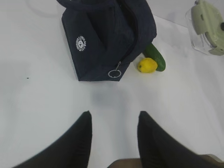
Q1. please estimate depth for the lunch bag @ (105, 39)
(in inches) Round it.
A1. It's 13 inches away.

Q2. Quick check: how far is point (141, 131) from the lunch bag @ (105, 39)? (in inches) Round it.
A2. approx 10 inches

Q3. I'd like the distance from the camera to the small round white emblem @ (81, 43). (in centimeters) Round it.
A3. The depth is 40 centimeters.

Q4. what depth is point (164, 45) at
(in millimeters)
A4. About 646 millimeters.

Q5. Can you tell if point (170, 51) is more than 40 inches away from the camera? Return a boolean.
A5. False

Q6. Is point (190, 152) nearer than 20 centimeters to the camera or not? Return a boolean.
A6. True

